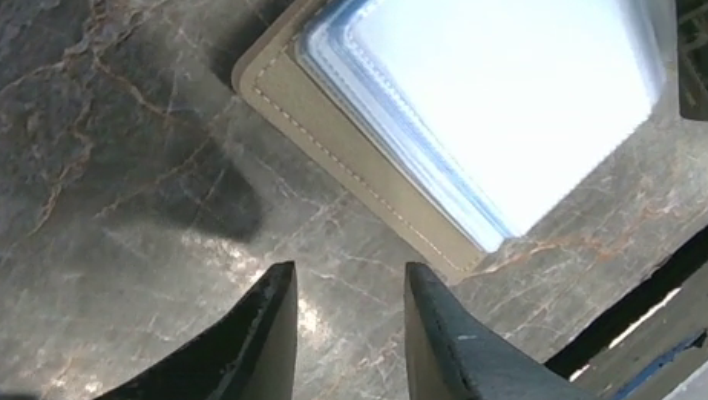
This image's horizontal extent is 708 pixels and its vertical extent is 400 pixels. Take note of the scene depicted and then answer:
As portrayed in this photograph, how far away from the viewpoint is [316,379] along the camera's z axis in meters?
0.200

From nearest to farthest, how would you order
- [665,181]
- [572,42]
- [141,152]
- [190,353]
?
[190,353], [141,152], [572,42], [665,181]

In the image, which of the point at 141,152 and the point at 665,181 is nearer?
the point at 141,152

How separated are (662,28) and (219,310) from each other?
130 mm

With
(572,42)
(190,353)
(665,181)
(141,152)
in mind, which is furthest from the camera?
(665,181)

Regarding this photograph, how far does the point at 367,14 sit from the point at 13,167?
0.066 meters

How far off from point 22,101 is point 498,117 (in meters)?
0.098

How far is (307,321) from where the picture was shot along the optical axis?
7.06 inches

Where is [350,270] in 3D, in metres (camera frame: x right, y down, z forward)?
(-0.001, 0.019, 0.176)

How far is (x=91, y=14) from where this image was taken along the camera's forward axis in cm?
10.4

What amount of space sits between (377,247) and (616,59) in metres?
0.075

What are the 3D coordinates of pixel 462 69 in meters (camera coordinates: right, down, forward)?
(0.022, -0.027, 0.137)

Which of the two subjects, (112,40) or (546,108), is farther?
(546,108)

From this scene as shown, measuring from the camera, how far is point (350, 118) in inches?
5.30

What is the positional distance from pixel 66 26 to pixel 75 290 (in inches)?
2.23

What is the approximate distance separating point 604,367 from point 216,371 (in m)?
0.272

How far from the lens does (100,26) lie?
106 mm

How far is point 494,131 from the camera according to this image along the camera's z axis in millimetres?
154

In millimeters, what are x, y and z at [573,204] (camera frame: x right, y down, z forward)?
(70, 1, 212)

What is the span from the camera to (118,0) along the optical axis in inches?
4.14

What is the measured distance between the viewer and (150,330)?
0.153 meters

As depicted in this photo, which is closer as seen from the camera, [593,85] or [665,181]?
[593,85]

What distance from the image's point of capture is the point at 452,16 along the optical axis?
12.6cm
